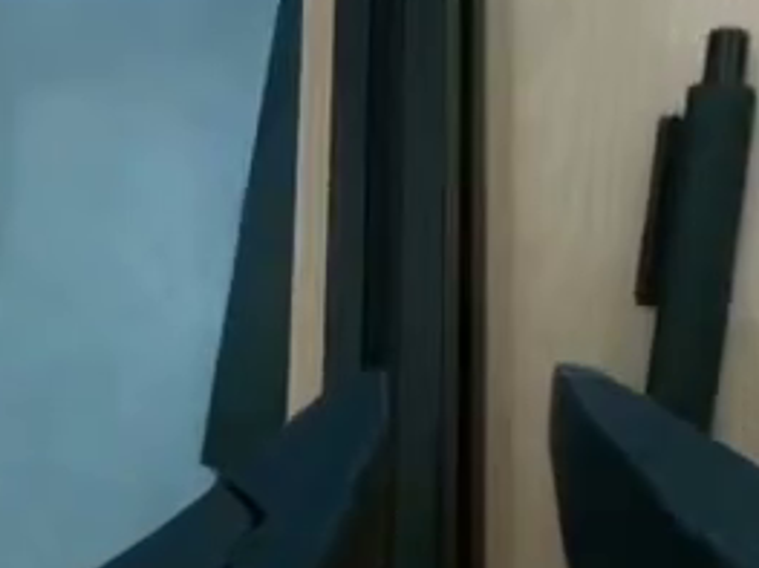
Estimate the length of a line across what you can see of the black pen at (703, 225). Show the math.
True span: about 1.4 cm
Edges: (647, 218), (741, 231)
Span in the image = sqrt((741 - 647)^2 + (231 - 218)^2) = 95 px
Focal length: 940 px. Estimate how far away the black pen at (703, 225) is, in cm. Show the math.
Distance = focal length * true span / span in the image = 940 * 1.4 / 95 = 13.9 cm
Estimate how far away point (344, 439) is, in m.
0.09
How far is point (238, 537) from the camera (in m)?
0.07
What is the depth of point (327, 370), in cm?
14.6
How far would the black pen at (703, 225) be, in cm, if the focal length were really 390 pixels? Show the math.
Distance = focal length * true span / span in the image = 390 * 1.4 / 95 = 5.7 cm
